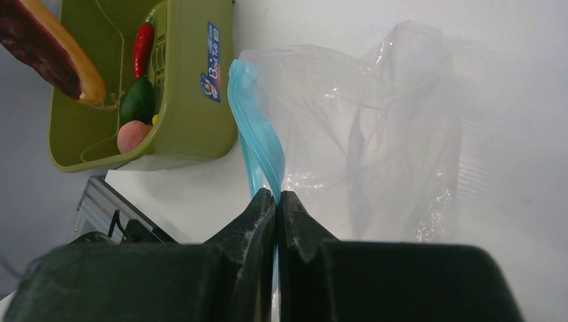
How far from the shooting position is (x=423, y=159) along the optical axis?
336 mm

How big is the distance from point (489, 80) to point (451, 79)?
37 mm

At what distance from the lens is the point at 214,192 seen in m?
0.485

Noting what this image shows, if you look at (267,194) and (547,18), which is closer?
(267,194)

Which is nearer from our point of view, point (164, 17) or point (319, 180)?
point (319, 180)

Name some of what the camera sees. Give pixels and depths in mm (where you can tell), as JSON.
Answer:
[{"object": "red chili", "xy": [143, 45], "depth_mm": 574}, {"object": "olive-green bin", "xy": [190, 100], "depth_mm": 363}, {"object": "clear zip-top bag", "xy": [375, 141]}, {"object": "peach", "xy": [132, 136], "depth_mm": 462}]

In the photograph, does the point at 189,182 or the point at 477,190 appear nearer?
the point at 477,190

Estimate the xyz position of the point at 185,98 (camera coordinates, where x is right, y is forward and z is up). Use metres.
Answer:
(-0.119, 0.354, 0.075)

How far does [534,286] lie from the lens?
0.277m

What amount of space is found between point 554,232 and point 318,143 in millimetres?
255

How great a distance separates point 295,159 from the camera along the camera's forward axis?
0.381 metres

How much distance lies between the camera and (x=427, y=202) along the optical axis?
329 mm

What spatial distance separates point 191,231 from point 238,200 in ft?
0.370

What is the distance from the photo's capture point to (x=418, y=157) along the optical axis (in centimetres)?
33.9

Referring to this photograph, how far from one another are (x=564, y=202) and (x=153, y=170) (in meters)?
0.559

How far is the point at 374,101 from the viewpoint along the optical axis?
1.211ft

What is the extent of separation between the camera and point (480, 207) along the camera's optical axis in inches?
12.01

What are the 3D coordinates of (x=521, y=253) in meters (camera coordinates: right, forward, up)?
(0.238, 0.284, -0.094)
